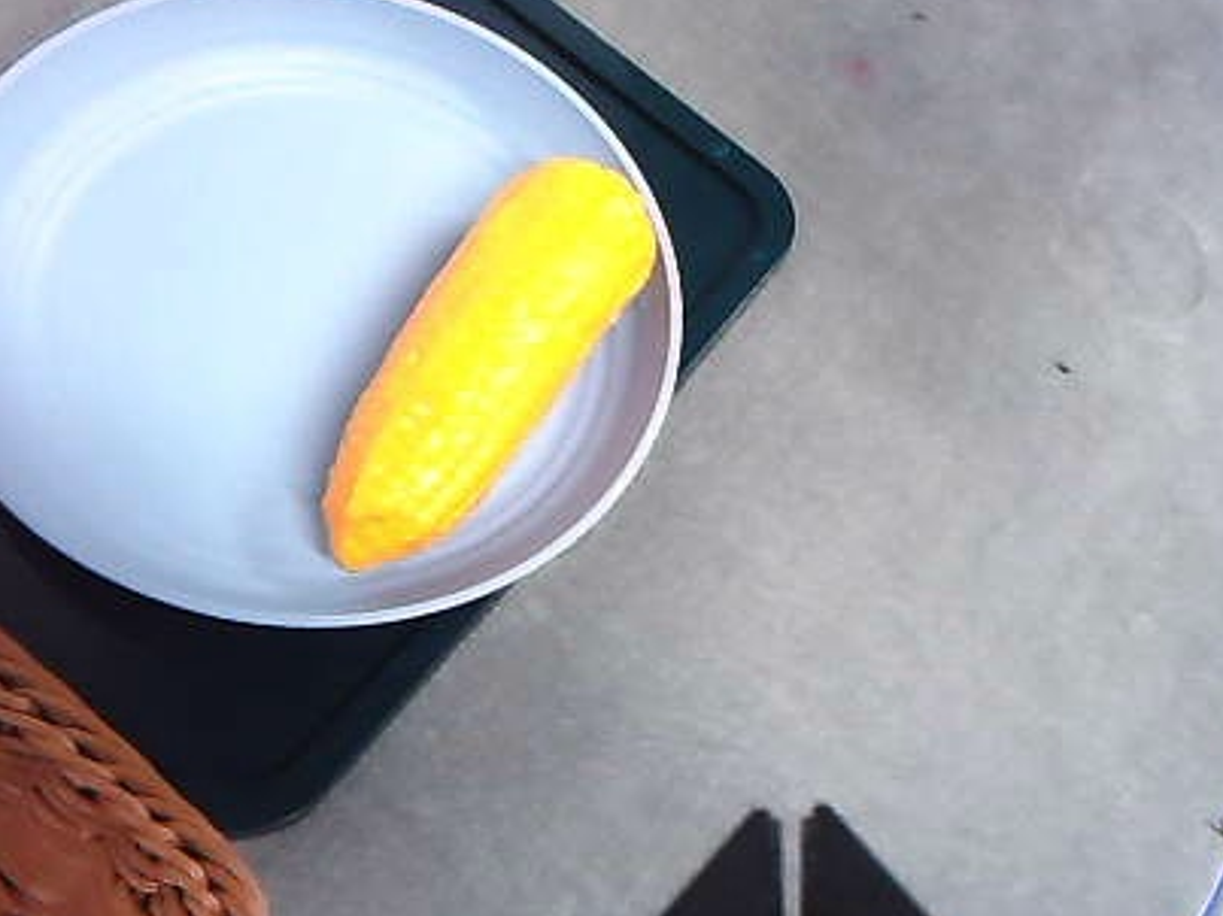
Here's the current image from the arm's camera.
Q: Panning which way, left or right, would carry the plate at 135,241 out of view before it ever reaches the centre?
A: right
Q: If the plate at 135,241 were nudged toward the picture's centre line, which way would it travel, left or right?
A: right
